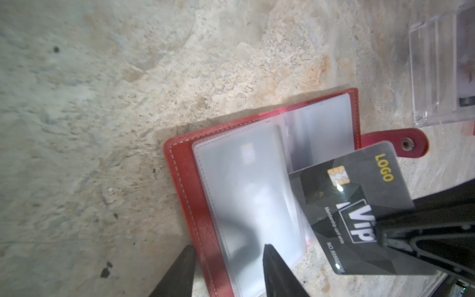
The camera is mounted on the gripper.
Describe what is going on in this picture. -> A dark gripper on the right is holding a card near an open card holder that lies on a mottled, stone-like surface. Fingertips at the bottom edge are touching the holder. A clear plastic item sits in the upper right corner.
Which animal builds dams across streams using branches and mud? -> Beavers build dams across streams with branches and mud.
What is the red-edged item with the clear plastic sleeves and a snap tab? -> An open card holder
Would lining up on the black plastic VIP credit card near (x=360, y=205) mean heading right? -> yes
Work out how far left or right the open red leather-look card holder near (x=185, y=180) is from the claw. Roughly is fine. Spell it out. -> left twenty-three millimetres
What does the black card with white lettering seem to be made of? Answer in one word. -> Plastic
